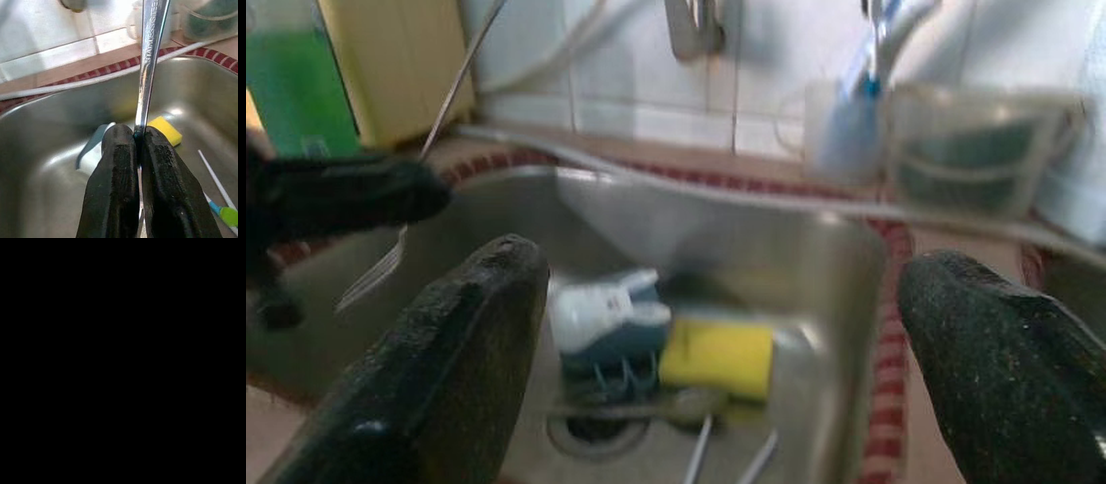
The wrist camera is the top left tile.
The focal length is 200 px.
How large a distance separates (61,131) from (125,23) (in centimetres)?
25.0

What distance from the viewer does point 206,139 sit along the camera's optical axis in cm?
38.5

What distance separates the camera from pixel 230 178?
32.3 centimetres

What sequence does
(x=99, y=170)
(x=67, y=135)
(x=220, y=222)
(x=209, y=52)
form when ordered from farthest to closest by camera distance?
(x=67, y=135) → (x=209, y=52) → (x=220, y=222) → (x=99, y=170)

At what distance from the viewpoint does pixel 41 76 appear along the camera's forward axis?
1.241 ft

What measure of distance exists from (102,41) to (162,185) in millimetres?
386

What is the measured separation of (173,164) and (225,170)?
12.65 inches

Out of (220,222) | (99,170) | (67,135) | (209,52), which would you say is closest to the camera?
(99,170)

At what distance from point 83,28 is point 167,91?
0.208 m

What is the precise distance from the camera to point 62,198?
35.6 centimetres

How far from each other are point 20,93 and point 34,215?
0.202 metres

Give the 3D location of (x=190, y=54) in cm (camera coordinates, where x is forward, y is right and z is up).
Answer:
(36.1, 13.1, 11.8)

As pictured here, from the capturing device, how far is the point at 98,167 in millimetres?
70

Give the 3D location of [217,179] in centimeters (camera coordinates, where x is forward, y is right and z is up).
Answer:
(32.8, 16.3, -10.0)

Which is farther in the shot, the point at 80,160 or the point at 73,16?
the point at 73,16

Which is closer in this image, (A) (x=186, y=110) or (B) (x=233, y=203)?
(B) (x=233, y=203)

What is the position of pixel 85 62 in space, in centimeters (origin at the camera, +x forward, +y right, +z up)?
(39.6, -6.7, 11.3)

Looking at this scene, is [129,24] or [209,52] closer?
[209,52]

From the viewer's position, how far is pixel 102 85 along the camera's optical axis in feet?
1.164

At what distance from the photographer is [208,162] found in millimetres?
356

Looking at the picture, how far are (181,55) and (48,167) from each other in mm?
326

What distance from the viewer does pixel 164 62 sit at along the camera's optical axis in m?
0.365

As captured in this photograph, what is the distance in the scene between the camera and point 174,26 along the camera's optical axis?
1.223 feet
